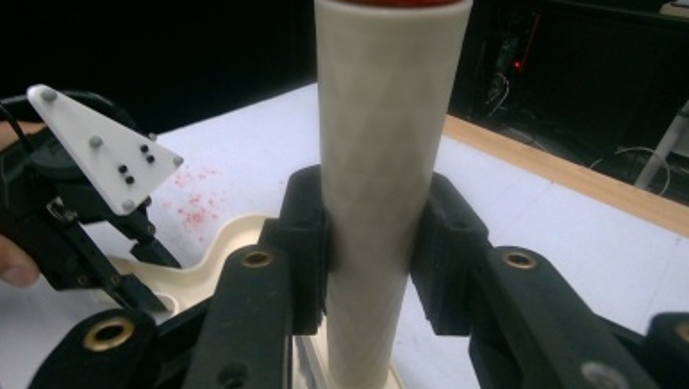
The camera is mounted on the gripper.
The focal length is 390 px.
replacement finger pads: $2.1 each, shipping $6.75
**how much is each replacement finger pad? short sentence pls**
Each replacement finger pad costs $2.1.

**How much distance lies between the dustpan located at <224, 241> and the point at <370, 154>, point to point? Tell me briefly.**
The distance is about 283 millimeters.

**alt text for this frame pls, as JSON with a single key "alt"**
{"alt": "Black gripper fingers holding an upright off-white textured cylinder over a table, with a second hand-held gripper at left"}

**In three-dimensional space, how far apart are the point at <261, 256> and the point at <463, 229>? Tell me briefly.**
I get 39 millimeters.

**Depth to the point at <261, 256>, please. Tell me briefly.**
I'd estimate 73 millimeters.

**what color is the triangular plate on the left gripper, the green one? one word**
White

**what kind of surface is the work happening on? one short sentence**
It's a pale white tabletop with a light wood edge.

